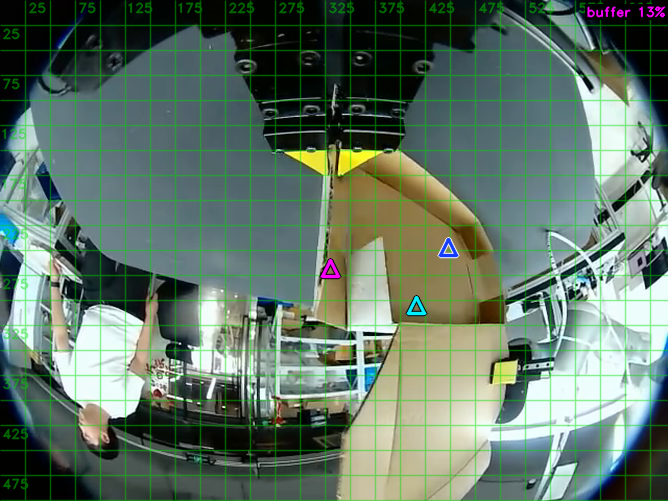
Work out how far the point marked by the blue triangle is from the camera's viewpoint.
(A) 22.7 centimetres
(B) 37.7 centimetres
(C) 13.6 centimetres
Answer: A
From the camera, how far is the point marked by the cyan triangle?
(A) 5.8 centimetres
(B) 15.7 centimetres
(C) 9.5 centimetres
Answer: B
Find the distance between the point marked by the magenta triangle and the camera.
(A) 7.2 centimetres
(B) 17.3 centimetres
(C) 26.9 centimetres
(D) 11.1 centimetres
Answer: D
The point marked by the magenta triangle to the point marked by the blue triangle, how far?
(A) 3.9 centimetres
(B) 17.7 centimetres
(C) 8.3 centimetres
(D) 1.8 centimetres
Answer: B
